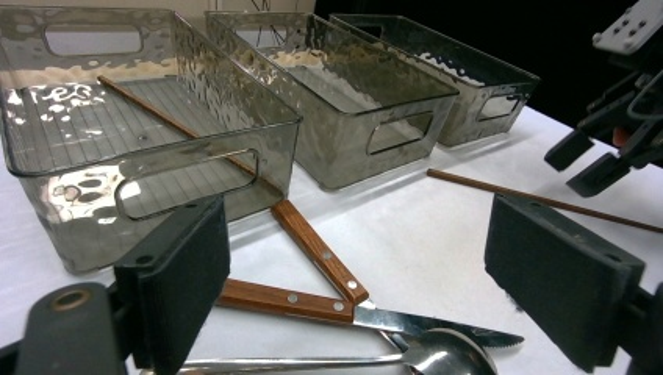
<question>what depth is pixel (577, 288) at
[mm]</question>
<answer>~69 mm.</answer>
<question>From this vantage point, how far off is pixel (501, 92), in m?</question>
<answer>~0.381 m.</answer>
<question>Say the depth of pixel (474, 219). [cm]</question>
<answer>~30.6 cm.</answer>
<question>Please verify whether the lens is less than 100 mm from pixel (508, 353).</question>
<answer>No.</answer>
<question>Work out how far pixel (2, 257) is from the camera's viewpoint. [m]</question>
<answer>~0.197 m.</answer>
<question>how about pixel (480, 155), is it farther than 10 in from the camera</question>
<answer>Yes.</answer>
